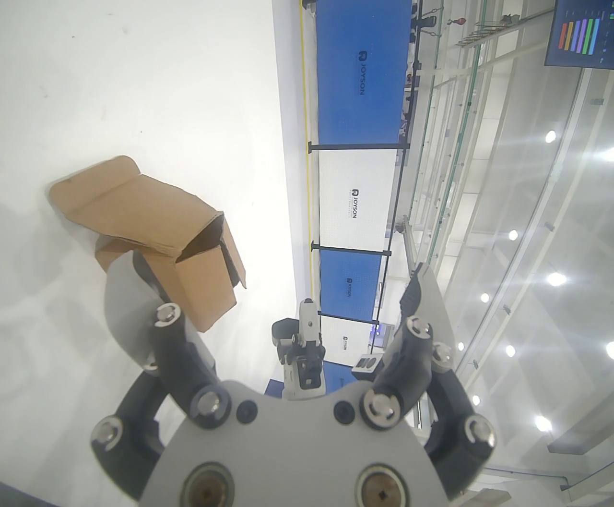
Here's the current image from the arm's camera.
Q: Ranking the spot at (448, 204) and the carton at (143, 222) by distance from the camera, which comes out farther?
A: spot at (448, 204)
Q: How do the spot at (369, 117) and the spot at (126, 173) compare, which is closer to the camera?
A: spot at (126, 173)
